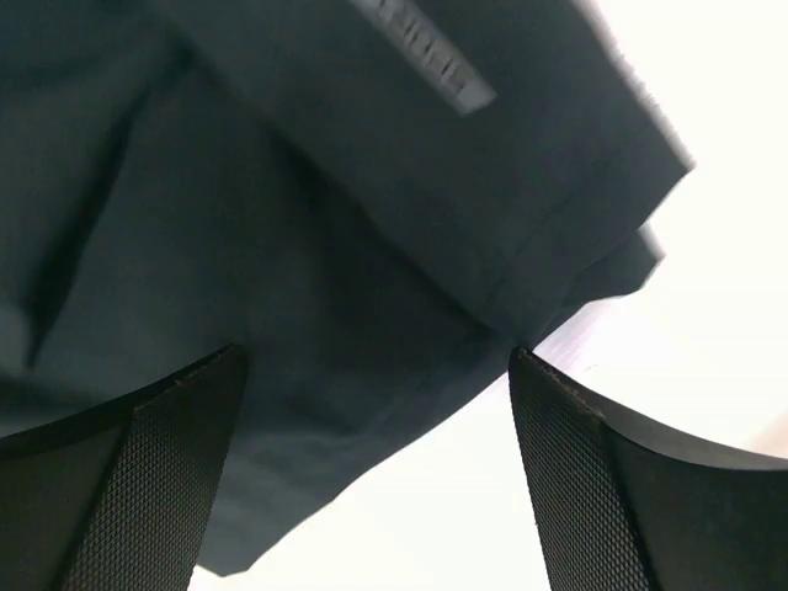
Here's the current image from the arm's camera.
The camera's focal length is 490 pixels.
whats the distance gripper tips -> the stitched hem @ column 554, row 264
In centimeters, please. Number only.
6.0

